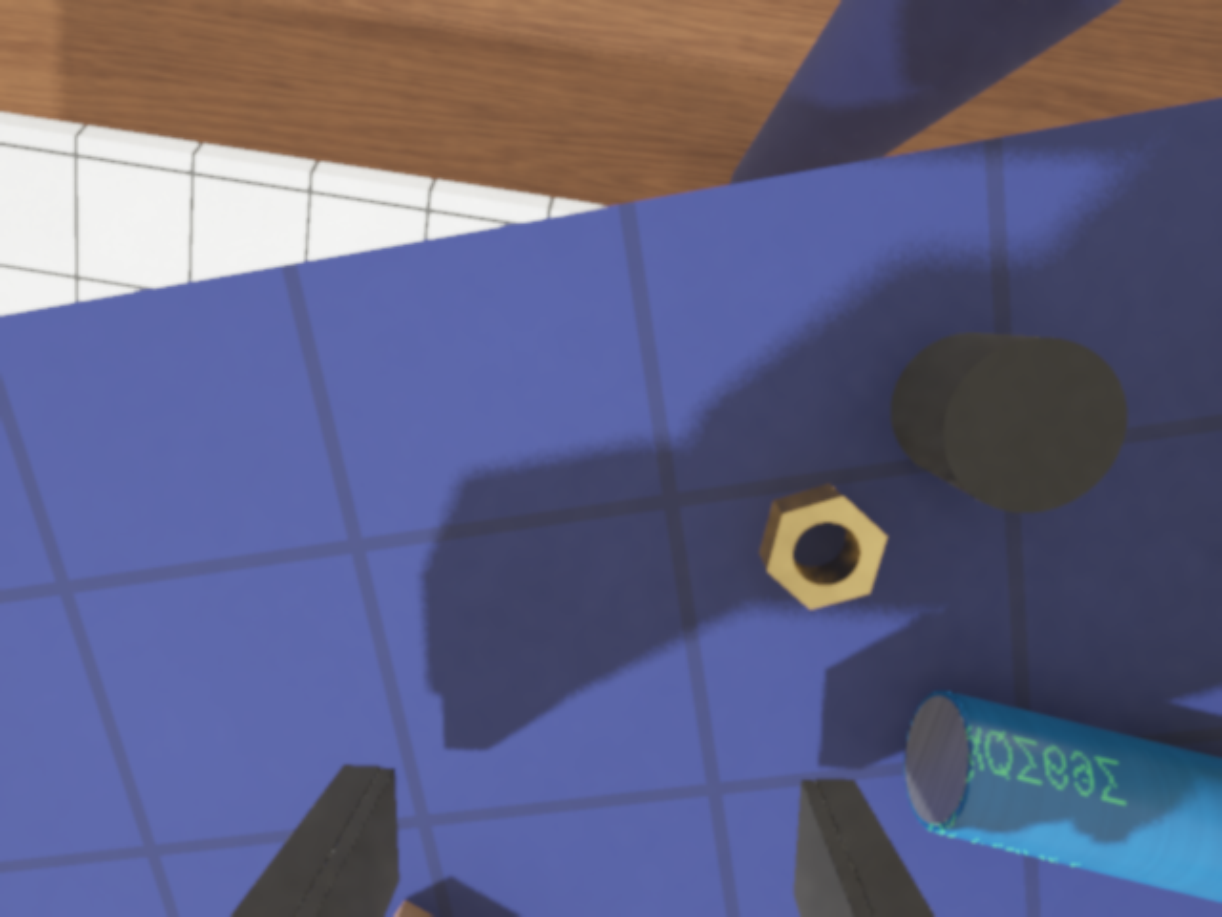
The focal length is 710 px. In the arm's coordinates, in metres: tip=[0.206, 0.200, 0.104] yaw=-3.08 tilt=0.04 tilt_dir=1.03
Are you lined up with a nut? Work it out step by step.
Nut: at (839, 570)
Where the gripper would land: (605, 735)
Gap right in the image: about 0.036 m
Gap up in the image: about 0.034 m
Image right, in the arm's axes = (cos(yaw), sin(yaw)) = (cos(-3.08), sin(-3.08)) = (-0.998, -0.062)
Image up, in the arm's axes = (-sin(yaw), cos(yaw)) = (0.062, -0.998)
Move = gap right * image right + gap up * image up = 0.036 * (-0.998, -0.062) + 0.034 * (0.062, -0.998) = (-0.034, -0.036) m
Goal = tip + move = (0.206, 0.200) + (-0.034, -0.036) = (0.172, 0.164) m
Distance to move = sqrt((-0.034)^2 + (-0.036)^2) = 0.050 m
Lined up (within 0.02 m)? 0.050 >= 0.02, so no
